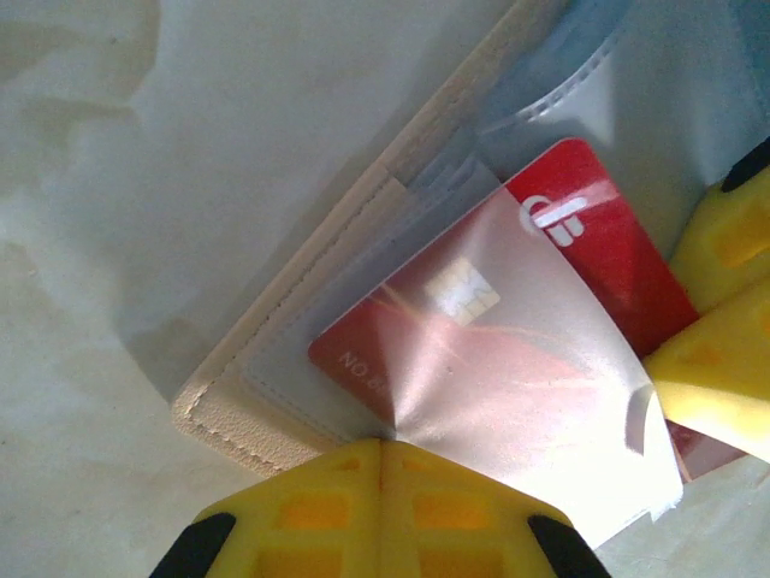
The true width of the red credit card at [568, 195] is 1.3 cm.
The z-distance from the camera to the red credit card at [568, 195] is 7.9 cm.
